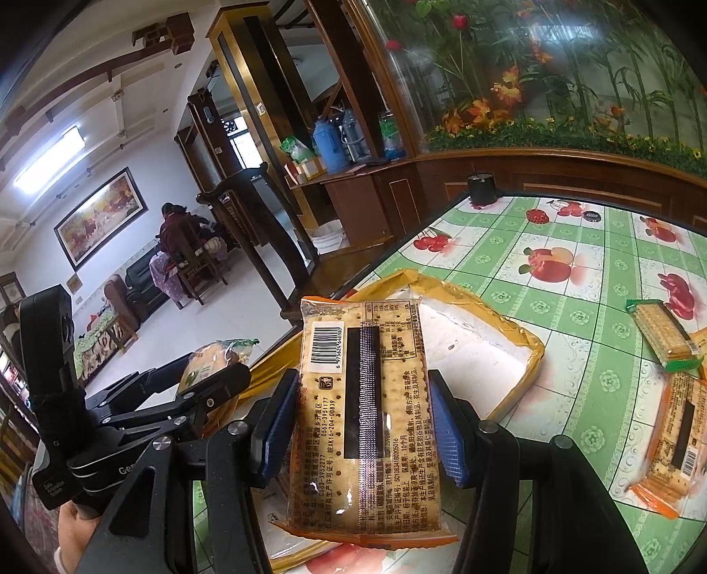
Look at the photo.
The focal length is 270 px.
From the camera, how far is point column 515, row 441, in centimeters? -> 6.4 cm
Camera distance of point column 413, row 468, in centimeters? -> 8.4 cm
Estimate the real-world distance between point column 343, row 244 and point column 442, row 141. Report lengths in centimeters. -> 96.6 cm
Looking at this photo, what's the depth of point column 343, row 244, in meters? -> 1.835 m
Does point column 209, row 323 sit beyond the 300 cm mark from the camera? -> no
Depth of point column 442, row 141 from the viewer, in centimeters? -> 111.3 cm
